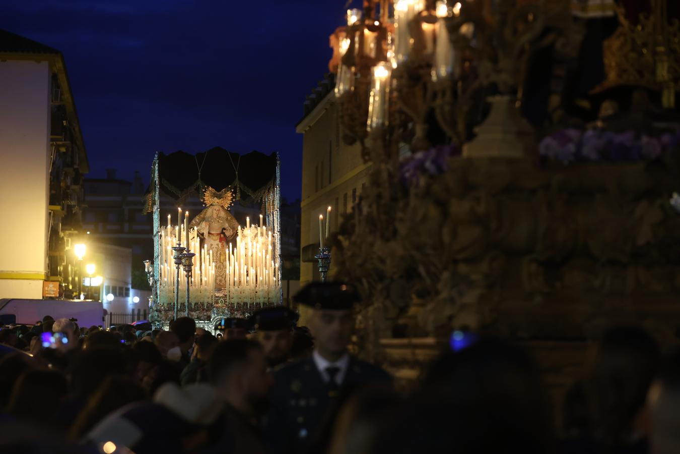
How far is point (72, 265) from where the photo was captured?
2493 inches

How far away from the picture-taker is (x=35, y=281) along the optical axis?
159 ft

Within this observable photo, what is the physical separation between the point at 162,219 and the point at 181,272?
15.5 meters

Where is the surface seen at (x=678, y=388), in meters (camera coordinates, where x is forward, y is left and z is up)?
(3.69, -0.97, -0.46)

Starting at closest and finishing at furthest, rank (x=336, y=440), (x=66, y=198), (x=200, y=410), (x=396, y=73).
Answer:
(x=336, y=440)
(x=200, y=410)
(x=396, y=73)
(x=66, y=198)

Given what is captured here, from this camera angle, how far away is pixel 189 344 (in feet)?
44.3

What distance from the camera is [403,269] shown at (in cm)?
942

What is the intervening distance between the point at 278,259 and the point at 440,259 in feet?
79.8

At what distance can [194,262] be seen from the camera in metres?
31.0

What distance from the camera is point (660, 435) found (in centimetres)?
364

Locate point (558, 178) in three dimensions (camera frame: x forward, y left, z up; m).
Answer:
(8.05, -1.36, 0.30)

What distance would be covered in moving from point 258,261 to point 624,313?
2435cm

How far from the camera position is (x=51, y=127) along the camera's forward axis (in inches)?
2050

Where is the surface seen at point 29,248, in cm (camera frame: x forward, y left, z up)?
(4844, 1162, -80)

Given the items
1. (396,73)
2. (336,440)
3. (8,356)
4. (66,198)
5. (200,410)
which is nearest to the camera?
(336,440)

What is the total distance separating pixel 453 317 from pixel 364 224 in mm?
2652

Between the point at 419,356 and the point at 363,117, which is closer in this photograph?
the point at 419,356

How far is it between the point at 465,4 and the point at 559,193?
145 centimetres

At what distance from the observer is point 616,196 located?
26.8 ft

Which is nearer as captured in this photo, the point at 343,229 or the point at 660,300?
the point at 660,300

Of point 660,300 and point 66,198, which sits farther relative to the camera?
point 66,198

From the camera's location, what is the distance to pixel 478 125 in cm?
978

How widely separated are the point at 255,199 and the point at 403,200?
84.2 ft
